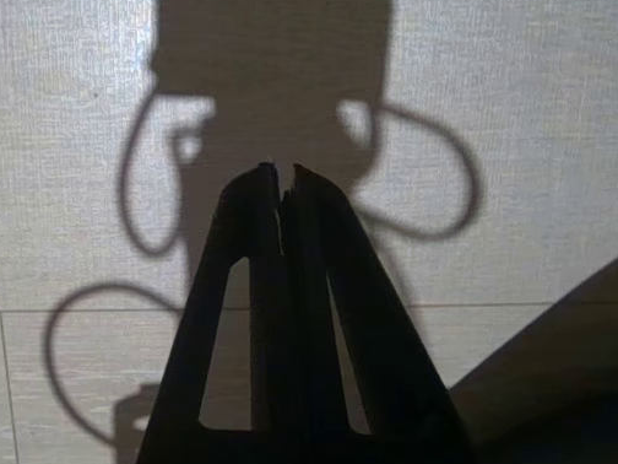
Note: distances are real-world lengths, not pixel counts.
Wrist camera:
Now find how far the spot at [401, 161] is from the spot at [167, 141]. Answer: 13.8 centimetres
Give me the range from the camera to the spot at [68, 11]. Answer: 43.5 centimetres
Need depth of the spot at [401, 161] from the camera. Answer: 48.1 centimetres
From the camera, how far is the spot at [591, 141]? Answer: 49.0 centimetres
what is distance of the spot at [55, 114] to the camera Answer: 45.1 centimetres
How far from the spot at [91, 70] is the spot at [55, 114]? Answer: 3.3 centimetres
Using depth, how far is the spot at [591, 141] from the spot at [68, 11]? Answer: 31.0 centimetres
At what distance from the camera does the spot at [91, 70] appear? Answer: 44.6 centimetres
